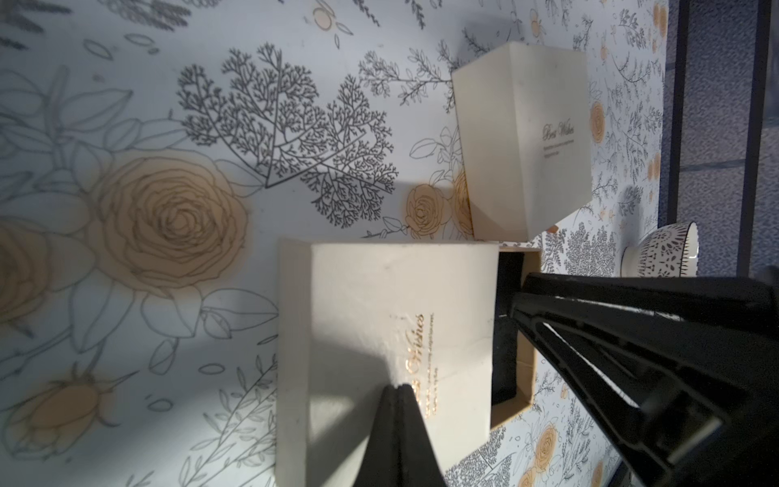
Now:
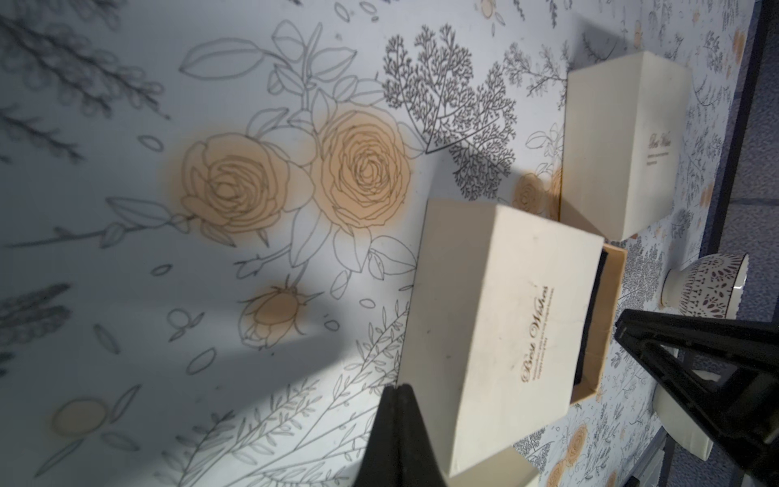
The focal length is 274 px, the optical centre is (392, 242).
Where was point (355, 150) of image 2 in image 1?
[154, 202]
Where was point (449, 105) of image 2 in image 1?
[290, 130]
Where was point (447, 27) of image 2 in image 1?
[268, 47]
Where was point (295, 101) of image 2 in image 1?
[41, 161]
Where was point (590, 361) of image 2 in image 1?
[523, 371]
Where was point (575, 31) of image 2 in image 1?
[453, 29]
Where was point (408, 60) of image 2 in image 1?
[216, 90]
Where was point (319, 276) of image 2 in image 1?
[126, 355]
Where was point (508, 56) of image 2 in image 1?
[364, 66]
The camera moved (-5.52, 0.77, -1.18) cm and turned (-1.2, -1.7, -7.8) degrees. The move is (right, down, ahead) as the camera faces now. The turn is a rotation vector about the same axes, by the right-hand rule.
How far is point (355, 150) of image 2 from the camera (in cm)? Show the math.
In image 1: (154, 202)
Lens distortion: small
With the camera's turn undone = (154, 202) rotated by (1.2, 1.7, 7.8) degrees = (175, 166)
Shift in x = 175 - 355 = -180 px
Pixels from centre = 175 - 392 = -217 px
Depth = (focal length * move right - pixels from centre * move ahead) / shift = (274 * (-5.52) - (-217) * (-1.18)) / (-180) = (-1512.48 - 256.06) / (-180) = -1768.54 / (-180) = 9.8 cm
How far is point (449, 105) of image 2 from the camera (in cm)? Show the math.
In image 1: (290, 130)
Lens distortion: small, but non-square pixels can throw off triangulation
Estimated depth ~ 11.8 cm
